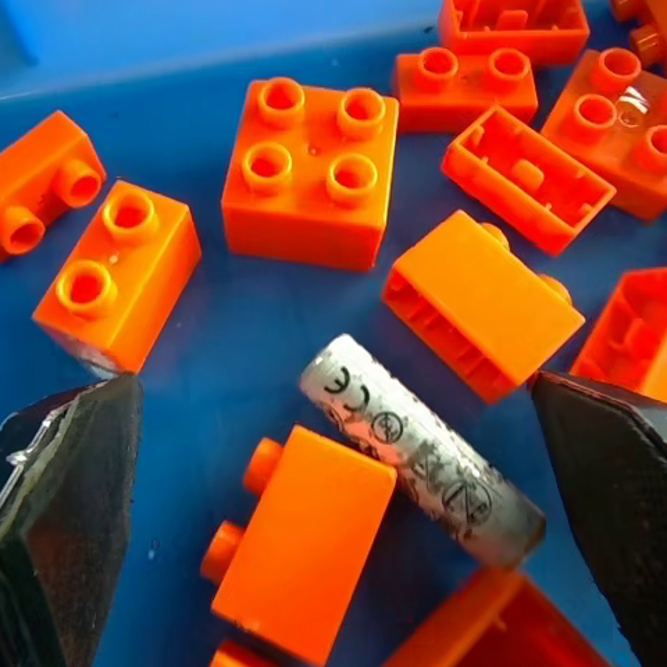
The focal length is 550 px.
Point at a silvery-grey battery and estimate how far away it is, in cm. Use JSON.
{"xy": [443, 475], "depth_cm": 8.8}
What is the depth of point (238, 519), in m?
0.10
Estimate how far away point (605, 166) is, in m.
0.11
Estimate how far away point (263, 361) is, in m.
0.11
